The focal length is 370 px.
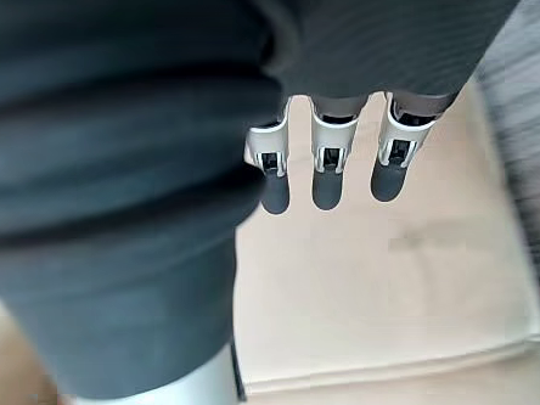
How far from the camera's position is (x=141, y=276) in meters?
0.06

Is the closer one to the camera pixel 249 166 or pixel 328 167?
pixel 249 166

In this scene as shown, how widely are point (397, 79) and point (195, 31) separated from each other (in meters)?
0.05

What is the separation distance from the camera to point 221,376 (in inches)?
2.76

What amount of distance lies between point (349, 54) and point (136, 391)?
72 mm

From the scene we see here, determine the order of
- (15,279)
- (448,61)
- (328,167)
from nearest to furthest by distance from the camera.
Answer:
(15,279) → (448,61) → (328,167)

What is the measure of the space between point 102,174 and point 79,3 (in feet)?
0.07

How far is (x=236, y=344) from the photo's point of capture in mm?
357

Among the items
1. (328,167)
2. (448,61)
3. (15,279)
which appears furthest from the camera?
(328,167)

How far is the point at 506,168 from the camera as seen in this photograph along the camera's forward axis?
0.53m

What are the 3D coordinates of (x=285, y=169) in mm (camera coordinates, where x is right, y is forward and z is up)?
(7, 155, 13)

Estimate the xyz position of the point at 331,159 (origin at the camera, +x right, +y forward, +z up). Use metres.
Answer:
(0.027, 0.160, 0.018)

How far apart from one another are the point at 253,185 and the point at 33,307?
0.04 metres

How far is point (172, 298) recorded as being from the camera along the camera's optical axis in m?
0.06

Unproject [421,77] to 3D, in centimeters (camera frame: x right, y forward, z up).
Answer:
(3.3, 7.9, 2.7)

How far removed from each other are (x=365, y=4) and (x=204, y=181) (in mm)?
39

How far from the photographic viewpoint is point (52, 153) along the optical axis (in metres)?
0.05

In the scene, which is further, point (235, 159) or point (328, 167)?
point (328, 167)

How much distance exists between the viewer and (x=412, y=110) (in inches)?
4.56

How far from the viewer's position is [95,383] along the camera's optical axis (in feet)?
0.21

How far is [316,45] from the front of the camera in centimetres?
6.8

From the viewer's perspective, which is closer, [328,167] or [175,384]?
[175,384]
